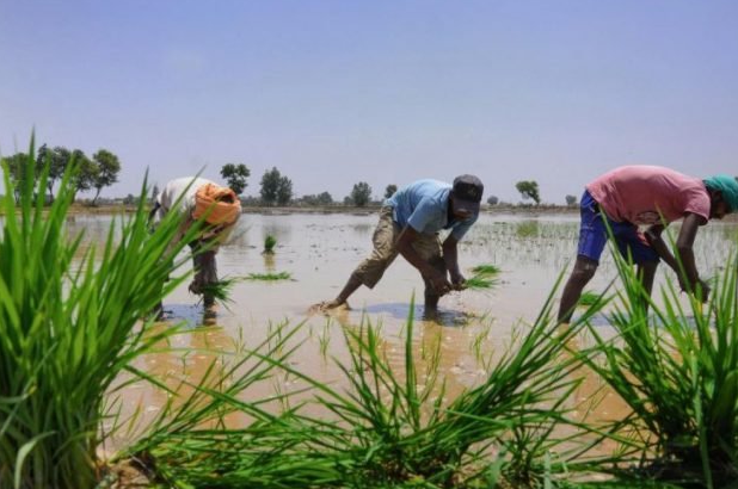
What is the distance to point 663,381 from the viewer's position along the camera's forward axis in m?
1.23

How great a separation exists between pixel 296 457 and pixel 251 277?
560 centimetres

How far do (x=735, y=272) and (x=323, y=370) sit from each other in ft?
7.26

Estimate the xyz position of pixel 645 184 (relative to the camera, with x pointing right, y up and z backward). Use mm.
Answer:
(1866, 407, -3835)

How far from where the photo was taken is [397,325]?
14.9 feet

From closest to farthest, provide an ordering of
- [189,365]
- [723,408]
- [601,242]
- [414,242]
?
[723,408], [189,365], [601,242], [414,242]

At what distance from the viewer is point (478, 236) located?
16401 millimetres

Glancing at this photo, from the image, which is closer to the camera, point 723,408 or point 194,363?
point 723,408

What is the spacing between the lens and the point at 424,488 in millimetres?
1076

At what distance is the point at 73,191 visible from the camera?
1.09m

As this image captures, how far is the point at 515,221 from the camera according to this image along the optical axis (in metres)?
28.5

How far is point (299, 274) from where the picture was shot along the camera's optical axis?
24.7 ft

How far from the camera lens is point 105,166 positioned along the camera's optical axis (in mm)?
49427

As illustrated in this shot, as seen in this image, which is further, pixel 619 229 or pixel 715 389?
pixel 619 229

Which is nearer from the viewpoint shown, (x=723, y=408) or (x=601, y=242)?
(x=723, y=408)

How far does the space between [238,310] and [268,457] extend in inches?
151

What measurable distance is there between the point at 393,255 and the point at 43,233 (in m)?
4.15

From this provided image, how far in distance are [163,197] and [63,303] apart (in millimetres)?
3559

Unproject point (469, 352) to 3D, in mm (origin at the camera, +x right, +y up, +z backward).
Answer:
(632, -678, -3552)

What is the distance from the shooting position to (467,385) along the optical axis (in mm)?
2822

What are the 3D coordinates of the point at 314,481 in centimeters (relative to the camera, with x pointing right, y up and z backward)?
(-10, -45, -108)

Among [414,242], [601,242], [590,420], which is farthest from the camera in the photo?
[414,242]

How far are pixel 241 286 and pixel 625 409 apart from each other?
4563 mm
